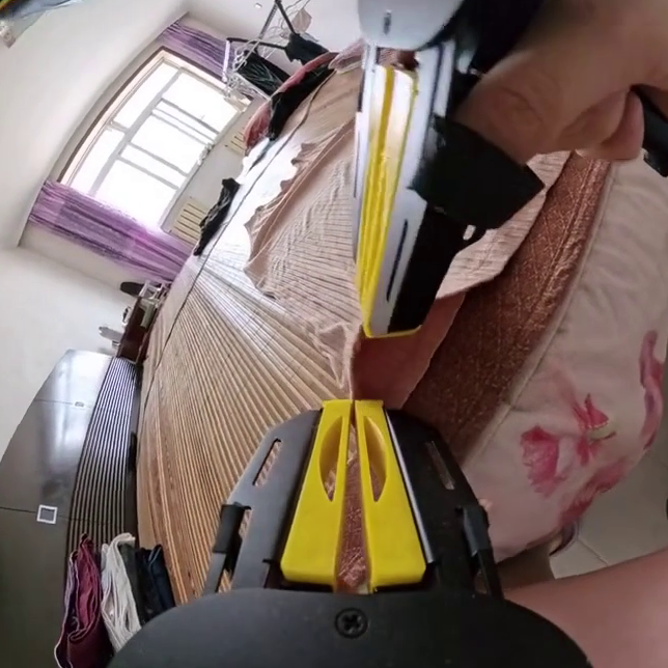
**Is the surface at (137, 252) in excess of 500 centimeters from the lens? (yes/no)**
no

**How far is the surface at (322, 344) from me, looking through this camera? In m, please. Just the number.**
0.332

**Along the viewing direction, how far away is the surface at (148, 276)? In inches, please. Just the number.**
156.7

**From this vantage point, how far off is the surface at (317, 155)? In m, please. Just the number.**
0.648

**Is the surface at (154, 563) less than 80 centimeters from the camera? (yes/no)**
yes

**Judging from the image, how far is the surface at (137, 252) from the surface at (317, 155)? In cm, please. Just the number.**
431.8

